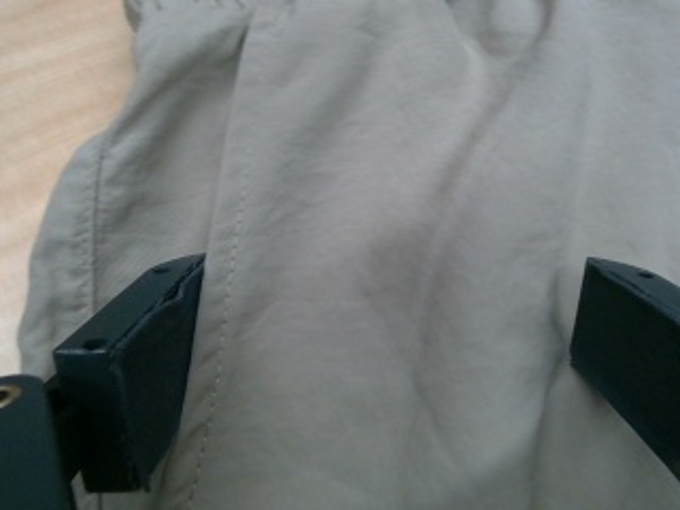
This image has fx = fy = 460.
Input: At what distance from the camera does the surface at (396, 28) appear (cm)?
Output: 14.9 cm
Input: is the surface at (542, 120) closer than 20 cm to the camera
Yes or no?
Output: Yes
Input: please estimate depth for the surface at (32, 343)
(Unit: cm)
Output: 9.2 cm
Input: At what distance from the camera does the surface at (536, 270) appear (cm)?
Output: 10.2 cm
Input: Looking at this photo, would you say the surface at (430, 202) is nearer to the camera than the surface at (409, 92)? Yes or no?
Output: Yes
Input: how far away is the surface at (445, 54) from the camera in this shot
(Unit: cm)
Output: 14.6 cm
